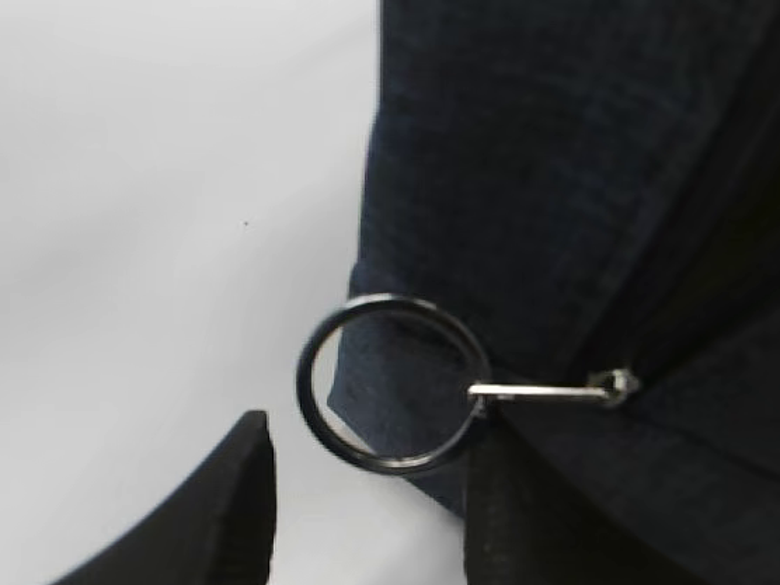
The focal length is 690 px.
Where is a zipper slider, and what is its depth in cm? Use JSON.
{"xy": [608, 389], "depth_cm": 9.5}
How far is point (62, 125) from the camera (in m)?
0.288
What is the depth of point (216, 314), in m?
0.230
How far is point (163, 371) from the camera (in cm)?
21.9
